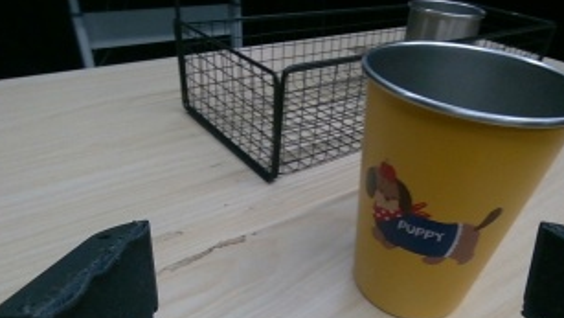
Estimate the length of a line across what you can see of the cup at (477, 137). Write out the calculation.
Actual size ≈ 10.6 cm
Edges: (471, 283), (481, 48)
Size in pixels = √((481 − 471)² + (283 − 48)²) = 235 px
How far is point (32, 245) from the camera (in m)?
0.216
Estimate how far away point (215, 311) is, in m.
0.189
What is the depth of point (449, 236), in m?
0.152
